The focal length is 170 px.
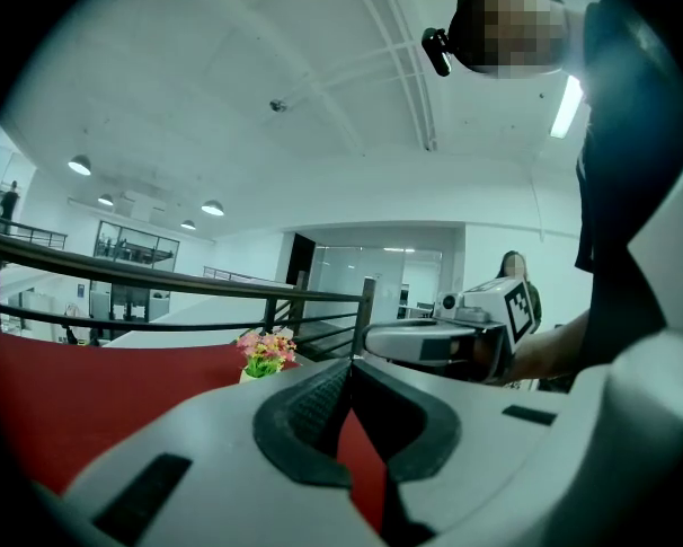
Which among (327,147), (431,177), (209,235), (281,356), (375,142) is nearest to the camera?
(281,356)

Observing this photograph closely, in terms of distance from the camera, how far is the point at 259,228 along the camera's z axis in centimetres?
393.4

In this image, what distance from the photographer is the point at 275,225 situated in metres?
3.655

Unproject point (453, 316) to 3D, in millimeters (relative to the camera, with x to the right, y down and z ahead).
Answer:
(133, 51, 176)

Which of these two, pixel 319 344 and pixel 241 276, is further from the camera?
pixel 241 276

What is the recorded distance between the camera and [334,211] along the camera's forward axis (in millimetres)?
2927

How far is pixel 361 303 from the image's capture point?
230.7 centimetres

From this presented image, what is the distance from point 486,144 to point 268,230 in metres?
4.601

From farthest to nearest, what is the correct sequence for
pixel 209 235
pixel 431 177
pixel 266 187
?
1. pixel 209 235
2. pixel 266 187
3. pixel 431 177

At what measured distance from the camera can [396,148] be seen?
2496 mm

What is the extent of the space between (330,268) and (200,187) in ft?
15.661

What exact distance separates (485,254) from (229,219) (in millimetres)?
6372

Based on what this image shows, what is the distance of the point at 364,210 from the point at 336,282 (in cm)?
276.0

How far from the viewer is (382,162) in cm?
258.2

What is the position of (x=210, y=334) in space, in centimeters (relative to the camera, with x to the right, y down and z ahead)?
(-162.8, 75.0, 175.5)

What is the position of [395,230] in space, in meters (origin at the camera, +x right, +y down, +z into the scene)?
(1.265, -1.020, 3.851)

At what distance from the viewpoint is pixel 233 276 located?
4.583m

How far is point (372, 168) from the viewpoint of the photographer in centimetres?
265.8

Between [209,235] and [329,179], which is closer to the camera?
[329,179]

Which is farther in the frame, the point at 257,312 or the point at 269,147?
the point at 269,147

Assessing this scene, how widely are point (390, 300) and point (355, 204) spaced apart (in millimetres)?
2599

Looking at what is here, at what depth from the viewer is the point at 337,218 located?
9.418ft

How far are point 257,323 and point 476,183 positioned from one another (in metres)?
2.998
